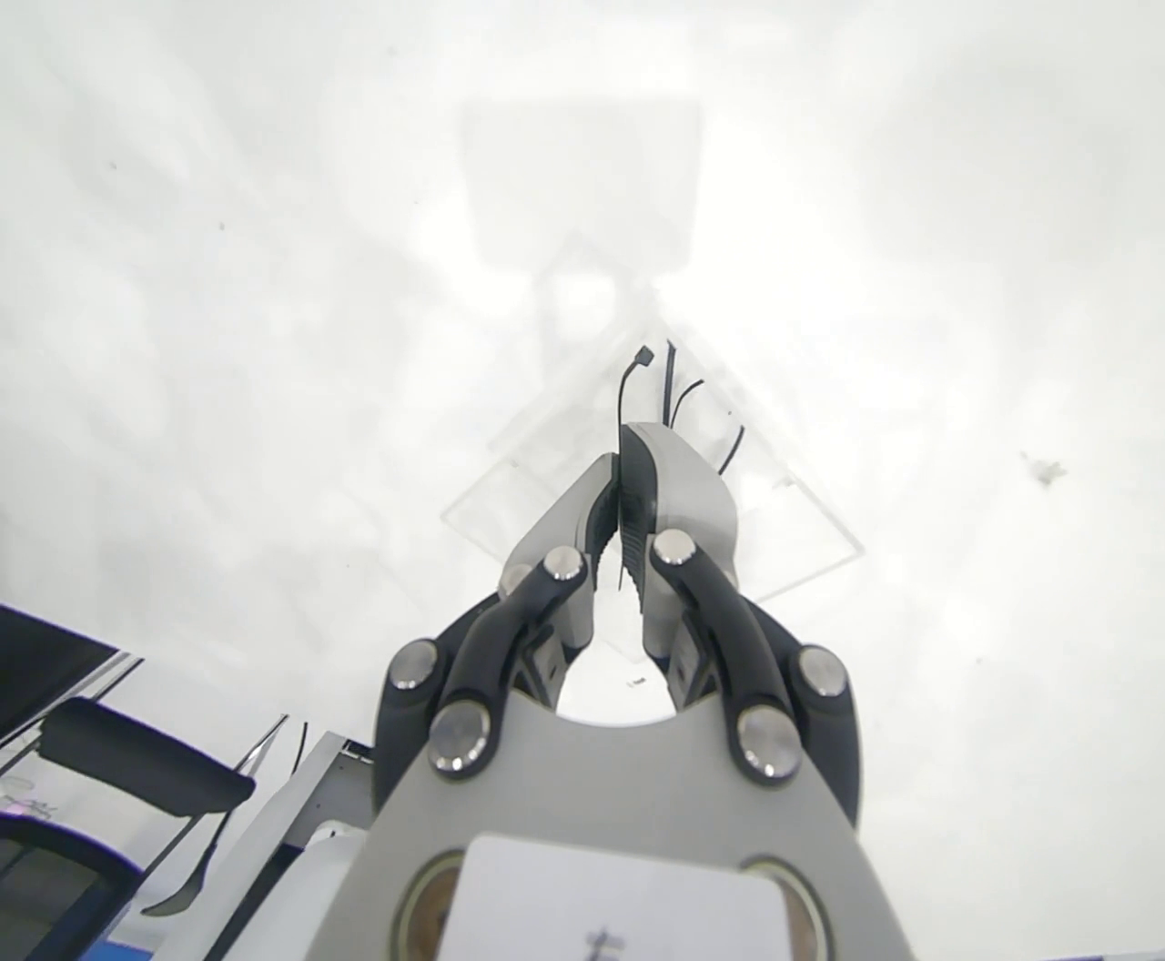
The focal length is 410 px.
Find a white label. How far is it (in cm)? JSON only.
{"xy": [528, 899], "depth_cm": 4.4}
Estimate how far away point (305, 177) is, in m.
0.12
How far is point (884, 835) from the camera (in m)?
0.28
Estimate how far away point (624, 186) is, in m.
0.12
